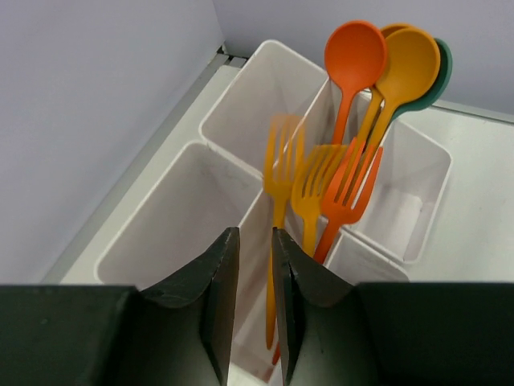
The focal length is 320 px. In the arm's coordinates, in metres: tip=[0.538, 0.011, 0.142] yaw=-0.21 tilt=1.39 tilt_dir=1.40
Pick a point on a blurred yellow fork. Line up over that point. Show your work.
Blurred yellow fork: pixel (281, 161)
Going straight down, the gripper lands at: (284, 295)
Offset right in the image ≈ 0.012 m
Offset up in the image ≈ 0.054 m
Image right, in the arm's axes = (cos(yaw), sin(yaw)) = (cos(-0.21), sin(-0.21)) = (0.978, -0.208)
Image up, in the arm's axes = (-sin(yaw), cos(yaw)) = (0.208, 0.978)
Move = offset right · image right + offset up · image up = 0.012 · (0.978, -0.208) + 0.054 · (0.208, 0.978) = (0.023, 0.050) m
New position = tip + move = (0.538, 0.011) + (0.023, 0.050) = (0.561, 0.061) m
Distance to move = √(0.023² + 0.050²) = 0.055 m
Lined up to begin with (within 0.02 m)? 0.055 ≥ 0.02, so no
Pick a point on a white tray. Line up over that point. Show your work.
White tray: pixel (257, 89)
Going straight down, the gripper lands at: (284, 295)
Offset right in the image ≈ -0.004 m
Offset up in the image ≈ 0.125 m
Image right, in the arm's axes = (cos(yaw), sin(yaw)) = (cos(-0.21), sin(-0.21)) = (0.978, -0.208)
Image up, in the arm's axes = (-sin(yaw), cos(yaw)) = (0.208, 0.978)
Move = offset right · image right + offset up · image up = -0.004 · (0.978, -0.208) + 0.125 · (0.208, 0.978) = (0.022, 0.123) m
New position = tip + move = (0.538, 0.011) + (0.022, 0.123) = (0.560, 0.134) m
Distance to move = √(0.022² + 0.123²) = 0.125 m
Lined up to begin with (within 0.02 m)? 0.125 ≥ 0.02, so no
